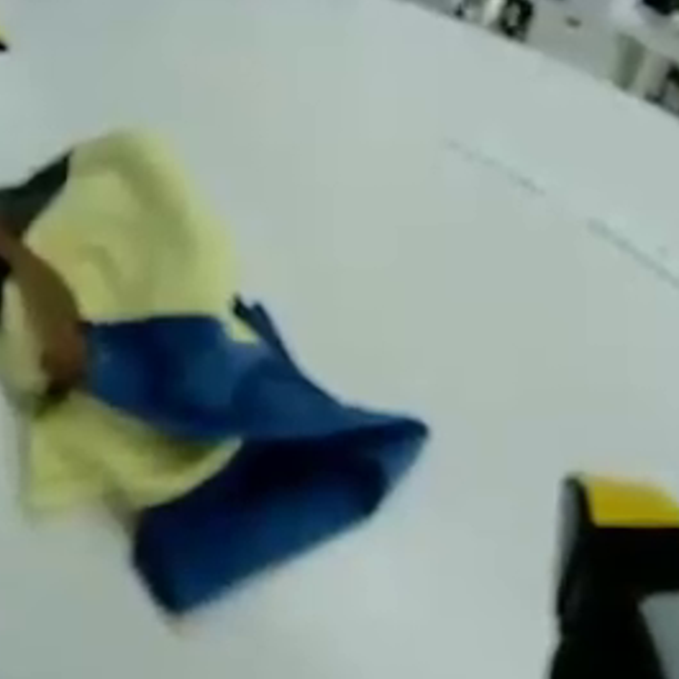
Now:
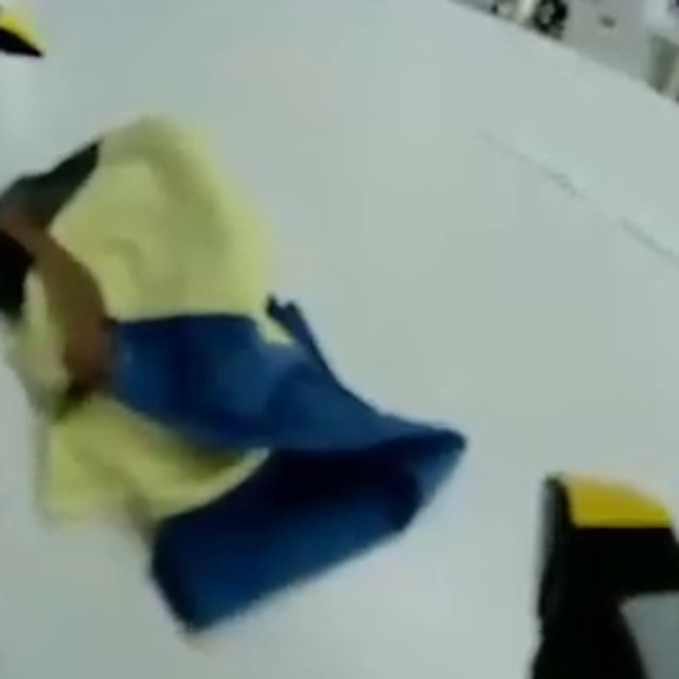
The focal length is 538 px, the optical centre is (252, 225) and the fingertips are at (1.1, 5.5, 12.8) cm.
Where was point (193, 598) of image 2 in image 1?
[173, 584]
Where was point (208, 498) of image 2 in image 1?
[184, 489]
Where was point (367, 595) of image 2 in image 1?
[337, 580]
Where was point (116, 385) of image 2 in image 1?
[93, 384]
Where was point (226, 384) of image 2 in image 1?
[195, 381]
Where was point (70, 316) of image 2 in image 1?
[46, 321]
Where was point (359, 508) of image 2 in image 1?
[327, 496]
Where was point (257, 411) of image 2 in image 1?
[224, 405]
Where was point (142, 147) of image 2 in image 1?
[111, 157]
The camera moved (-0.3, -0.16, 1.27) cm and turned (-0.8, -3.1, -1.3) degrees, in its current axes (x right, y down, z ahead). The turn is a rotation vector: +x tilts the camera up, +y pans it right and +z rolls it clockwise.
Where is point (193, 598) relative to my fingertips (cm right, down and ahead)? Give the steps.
Match in image 1: (173, 584)
Lens distortion: too large to triangulate
Depth ~ 16.0 cm
Right of the camera ~ -2.2 cm
Down from the camera ~ 13.5 cm
Offset = (right, down, depth) - fingertips = (-2.2, 13.5, 16.0) - (1.1, 5.5, 12.8) = (-3.3, 8.0, 3.2) cm
Would the fingertips close on that exact spot? no
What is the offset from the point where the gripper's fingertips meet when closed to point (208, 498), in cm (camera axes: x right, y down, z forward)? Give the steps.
Match in image 1: (184, 489)
Lens distortion: large, but it mostly cancels out here
Without the rotation = (184, 489) rotated by (0.8, 3.1, 1.3) degrees = (208, 477)
Disparity in y = 477 - 498 = -21 px
Pixels from centre = 477 - 225 = 252 px
Depth = (focal length * move down - pixels from centre * move ahead) / disparity = (538 * (-0.16) - 252 * 1.27) / (-21) = (-86.08 - 320.04) / (-21) = -406.12 / (-21) = 19.3 cm
Right of the camera ~ -1.7 cm
Down from the camera ~ 10.8 cm
Offset = (right, down, depth) - fingertips = (-1.7, 10.8, 19.3) - (1.1, 5.5, 12.8) = (-2.8, 5.3, 6.5) cm
Would the fingertips close on that exact spot? no
